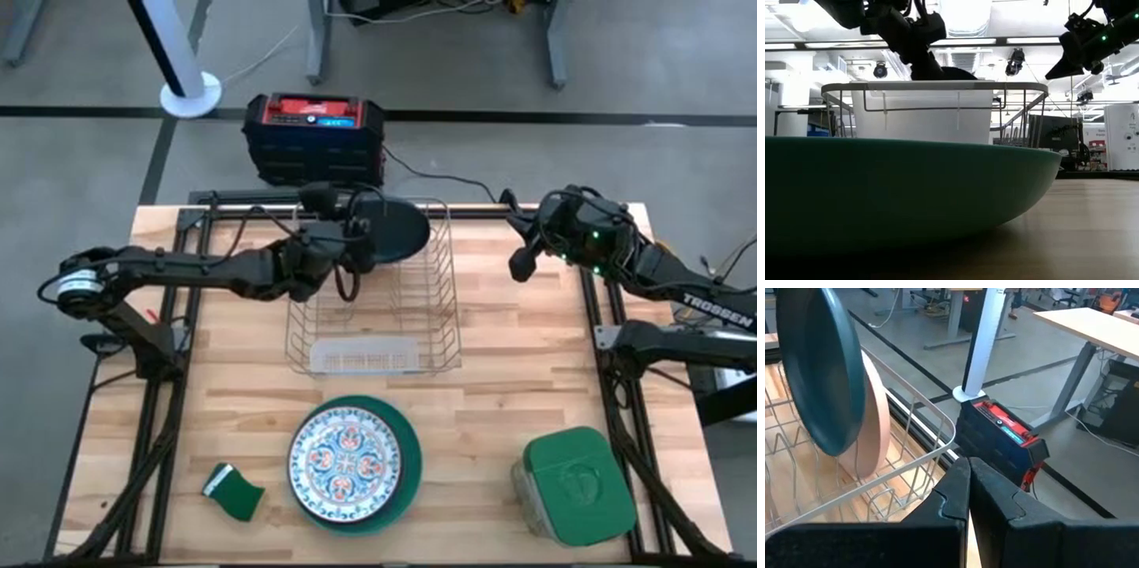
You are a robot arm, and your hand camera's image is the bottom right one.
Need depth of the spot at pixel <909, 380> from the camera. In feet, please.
Approximately 7.3 ft.
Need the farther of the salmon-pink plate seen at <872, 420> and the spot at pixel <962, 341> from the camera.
The spot at pixel <962, 341>, I'd say.
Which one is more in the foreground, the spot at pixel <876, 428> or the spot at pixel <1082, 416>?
It looks like the spot at pixel <876, 428> is nearer.
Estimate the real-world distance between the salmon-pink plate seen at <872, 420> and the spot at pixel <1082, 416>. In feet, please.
~7.0 ft
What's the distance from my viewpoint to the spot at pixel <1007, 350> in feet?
I'd estimate 10.2 ft.
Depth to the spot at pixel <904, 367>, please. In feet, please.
About 7.9 ft.
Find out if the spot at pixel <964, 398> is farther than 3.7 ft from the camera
yes
